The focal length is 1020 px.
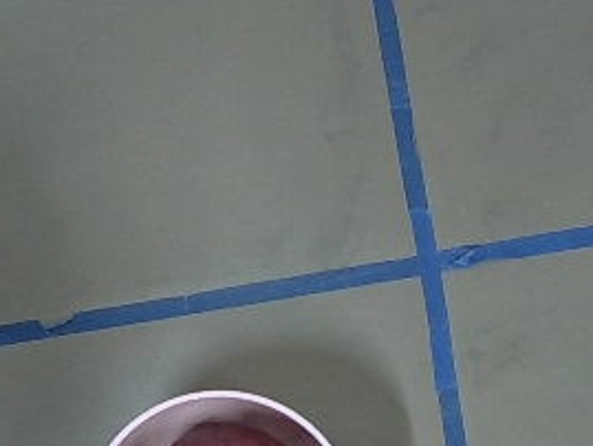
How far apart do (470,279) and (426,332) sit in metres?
0.033

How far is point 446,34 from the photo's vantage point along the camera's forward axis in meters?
0.488

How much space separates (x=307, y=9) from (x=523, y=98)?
4.36 inches

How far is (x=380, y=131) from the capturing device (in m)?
0.491

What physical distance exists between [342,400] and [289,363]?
3.2cm

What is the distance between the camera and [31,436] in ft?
1.665

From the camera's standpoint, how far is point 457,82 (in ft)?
1.600

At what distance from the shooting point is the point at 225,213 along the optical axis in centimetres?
49.8

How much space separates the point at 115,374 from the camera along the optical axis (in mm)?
504

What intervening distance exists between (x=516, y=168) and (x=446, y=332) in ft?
0.280

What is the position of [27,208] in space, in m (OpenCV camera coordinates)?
(-0.128, -0.006, 0.506)

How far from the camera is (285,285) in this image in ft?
1.628

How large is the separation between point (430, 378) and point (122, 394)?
151 mm

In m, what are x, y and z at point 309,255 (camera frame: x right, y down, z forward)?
(0.007, 0.016, 0.495)

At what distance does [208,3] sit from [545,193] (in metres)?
0.184

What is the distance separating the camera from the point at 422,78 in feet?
1.605

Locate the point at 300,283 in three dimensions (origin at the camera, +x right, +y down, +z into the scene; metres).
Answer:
(0.002, 0.029, 0.496)

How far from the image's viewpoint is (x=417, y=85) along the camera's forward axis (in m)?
0.489
